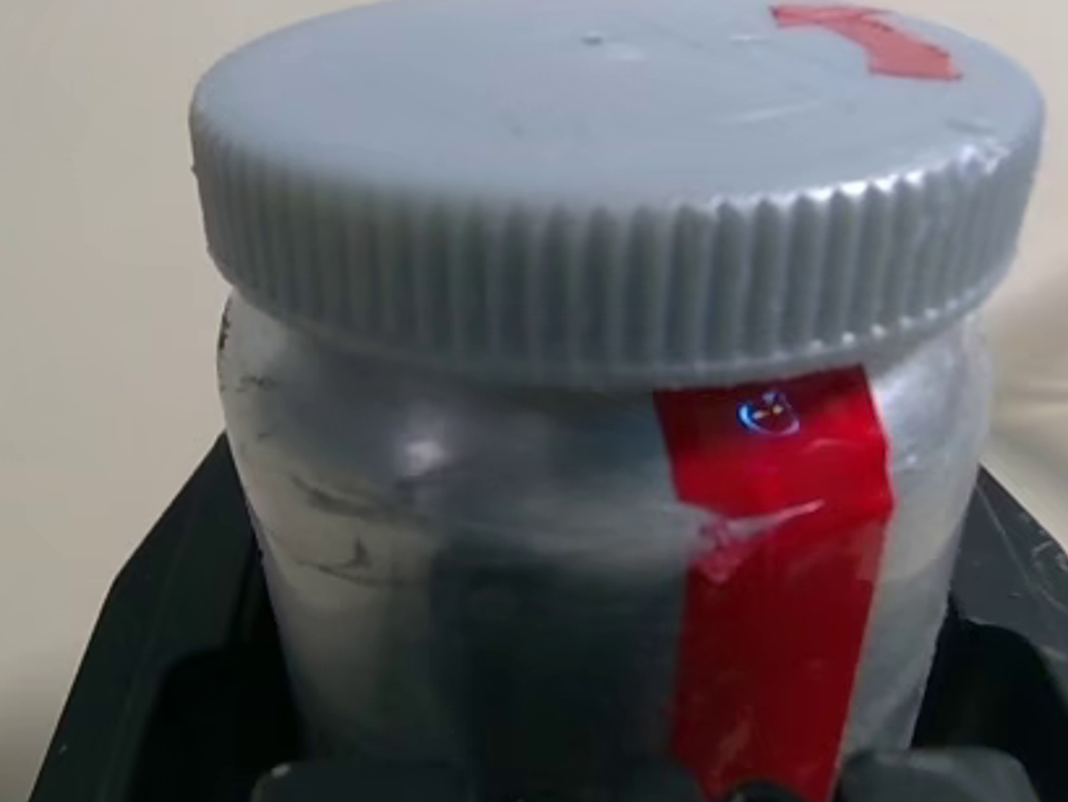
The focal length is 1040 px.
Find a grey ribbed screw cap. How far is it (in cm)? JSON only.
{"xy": [622, 181], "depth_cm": 5.7}
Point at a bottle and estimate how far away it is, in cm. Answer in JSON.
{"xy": [604, 369], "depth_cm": 5.9}
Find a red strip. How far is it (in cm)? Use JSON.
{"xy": [784, 455], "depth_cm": 6.2}
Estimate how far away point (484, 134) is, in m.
0.064
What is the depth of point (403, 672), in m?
0.072
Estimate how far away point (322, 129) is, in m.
0.064
